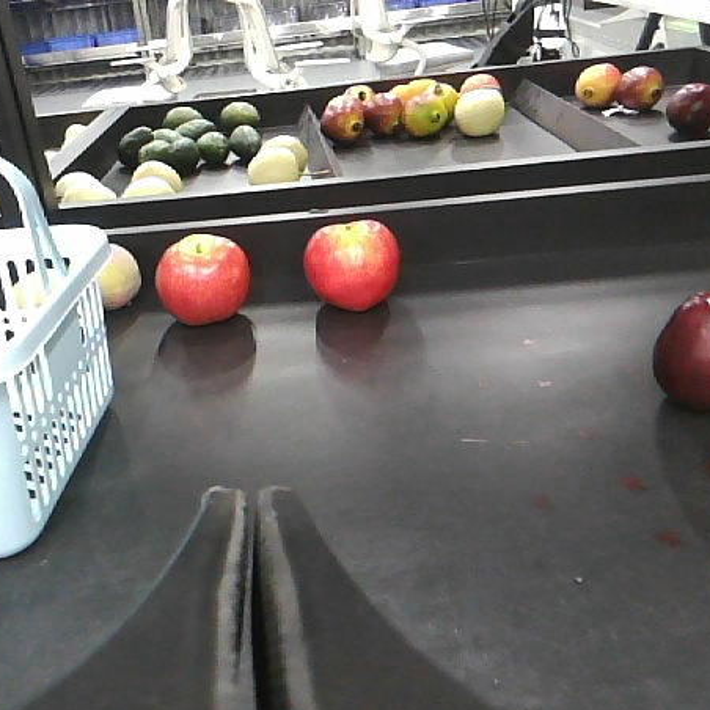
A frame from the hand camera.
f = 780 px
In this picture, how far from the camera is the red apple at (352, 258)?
76.5 cm.
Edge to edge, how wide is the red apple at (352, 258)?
9.7 cm.
